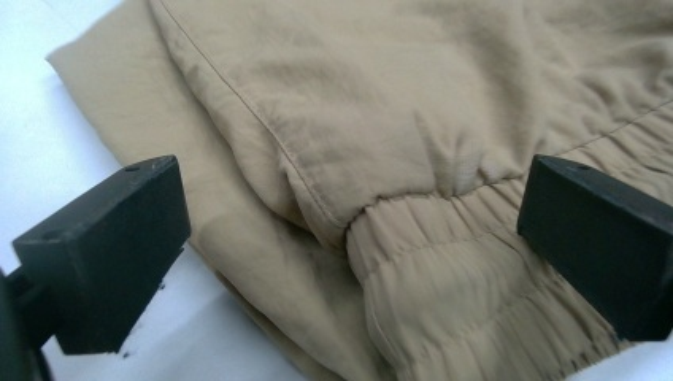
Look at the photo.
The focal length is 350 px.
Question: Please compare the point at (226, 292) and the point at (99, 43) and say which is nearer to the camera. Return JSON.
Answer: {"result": "point at (226, 292)"}

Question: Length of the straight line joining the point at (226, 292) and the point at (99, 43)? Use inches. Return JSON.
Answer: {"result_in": 5}

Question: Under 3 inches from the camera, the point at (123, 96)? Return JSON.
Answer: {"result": false}

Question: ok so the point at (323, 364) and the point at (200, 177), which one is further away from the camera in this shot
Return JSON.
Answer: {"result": "point at (200, 177)"}

